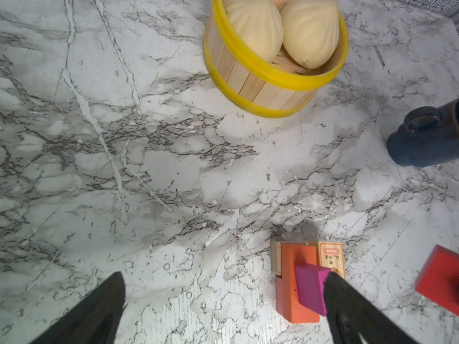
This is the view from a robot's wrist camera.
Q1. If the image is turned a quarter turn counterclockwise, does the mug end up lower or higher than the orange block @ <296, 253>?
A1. Higher.

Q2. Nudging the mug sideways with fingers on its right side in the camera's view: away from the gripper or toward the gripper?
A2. Toward the gripper.

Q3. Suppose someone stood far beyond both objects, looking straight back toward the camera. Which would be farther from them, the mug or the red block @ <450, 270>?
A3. The red block.

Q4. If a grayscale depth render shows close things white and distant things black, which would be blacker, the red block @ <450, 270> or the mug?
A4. The mug.

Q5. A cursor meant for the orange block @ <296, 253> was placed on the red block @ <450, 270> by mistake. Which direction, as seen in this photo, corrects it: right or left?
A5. Left.

